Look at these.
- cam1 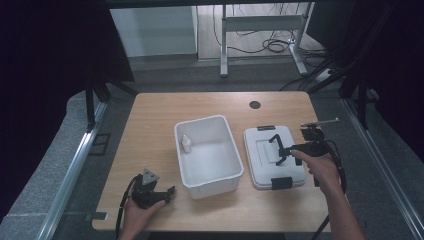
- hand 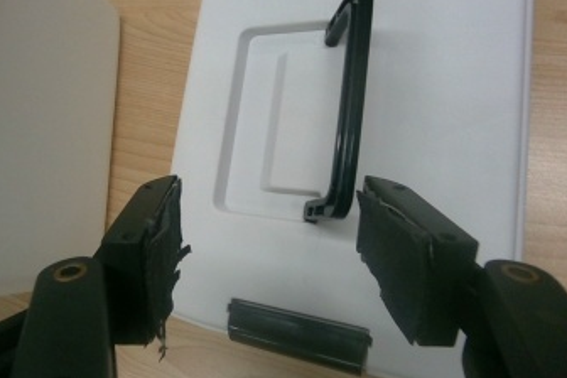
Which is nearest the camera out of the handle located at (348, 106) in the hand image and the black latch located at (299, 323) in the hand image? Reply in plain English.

Looks like the handle.

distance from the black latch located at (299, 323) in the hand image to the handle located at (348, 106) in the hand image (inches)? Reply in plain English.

About 4.1 inches, straight-line.

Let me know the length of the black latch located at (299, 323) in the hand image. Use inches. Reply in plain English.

Probably 2.7 inches.

